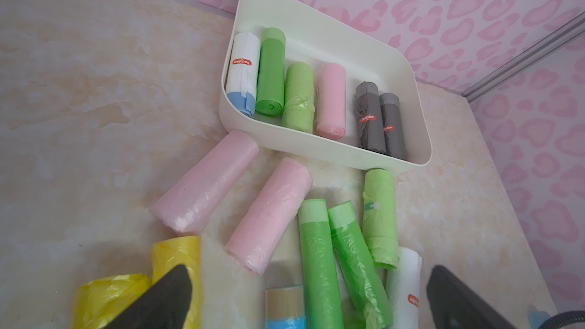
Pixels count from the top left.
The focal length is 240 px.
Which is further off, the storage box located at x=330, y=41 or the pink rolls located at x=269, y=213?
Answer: Probably the storage box.
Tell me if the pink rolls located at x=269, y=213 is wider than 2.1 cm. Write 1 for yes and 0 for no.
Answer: 1
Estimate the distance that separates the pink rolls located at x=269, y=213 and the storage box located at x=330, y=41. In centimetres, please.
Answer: Around 34.7 cm, point to point.
